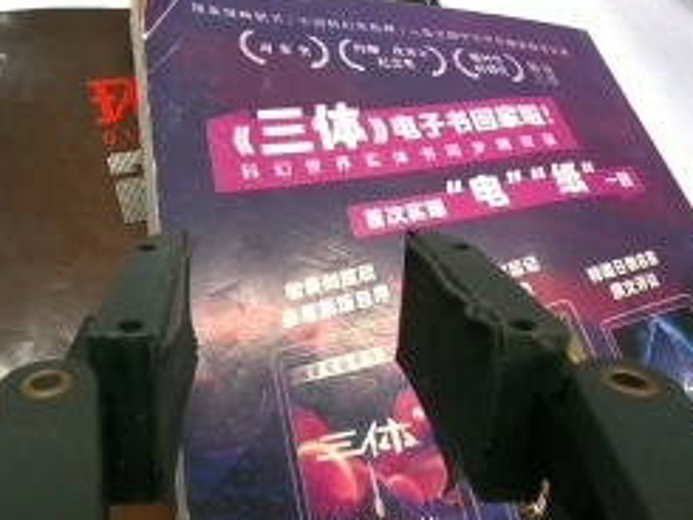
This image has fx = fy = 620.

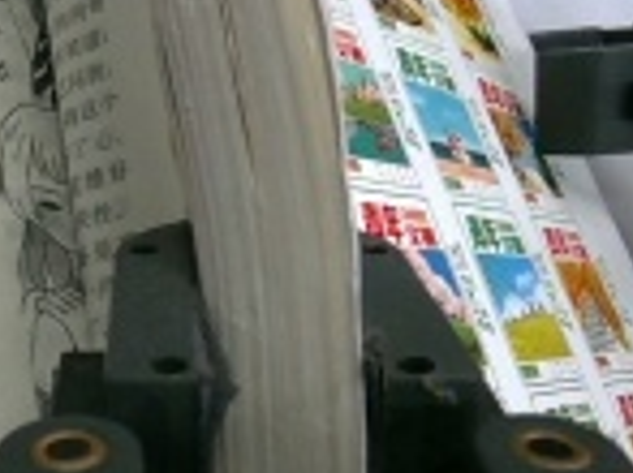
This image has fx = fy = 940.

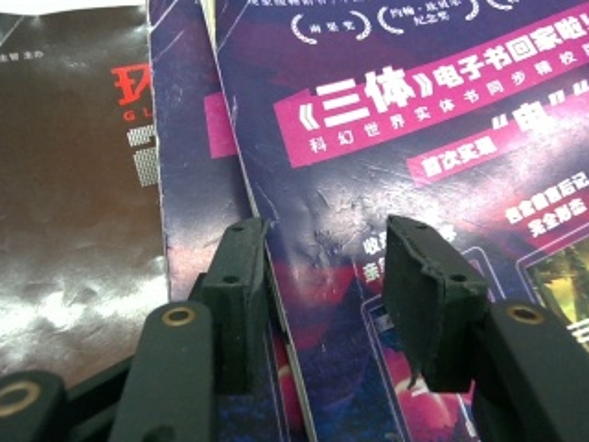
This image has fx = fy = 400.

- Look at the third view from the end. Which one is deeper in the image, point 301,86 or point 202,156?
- My answer is point 301,86.
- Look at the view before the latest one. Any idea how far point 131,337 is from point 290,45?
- Just about 3.0 cm.
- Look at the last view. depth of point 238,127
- I'd say 12.6 cm.
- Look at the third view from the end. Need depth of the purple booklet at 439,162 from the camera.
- It's roughly 19.1 cm from the lens.
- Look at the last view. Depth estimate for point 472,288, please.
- I'd estimate 6.8 cm.
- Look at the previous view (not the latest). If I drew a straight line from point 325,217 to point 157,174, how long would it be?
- Looks like 2.5 cm.
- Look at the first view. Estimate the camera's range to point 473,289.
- That's 8.5 cm.
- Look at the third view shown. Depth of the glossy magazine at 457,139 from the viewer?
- 12.2 cm from the camera.
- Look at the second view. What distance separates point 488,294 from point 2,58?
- It comes to 13.9 cm.
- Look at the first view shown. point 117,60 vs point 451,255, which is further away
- Point 117,60 is deeper.
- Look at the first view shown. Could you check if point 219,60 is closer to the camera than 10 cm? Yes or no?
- no
